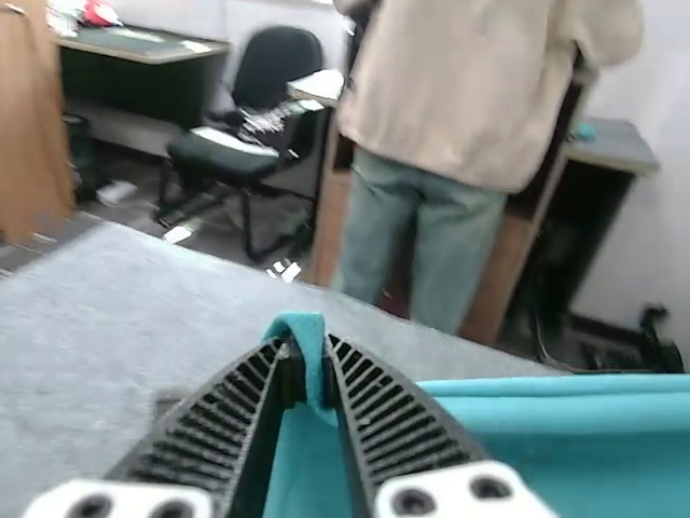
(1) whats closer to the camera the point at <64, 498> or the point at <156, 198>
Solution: The point at <64, 498>, it seems.
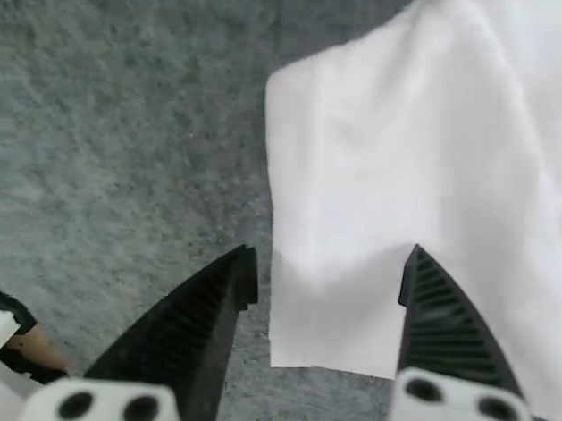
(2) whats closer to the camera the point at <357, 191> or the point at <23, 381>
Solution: The point at <357, 191>, it seems.
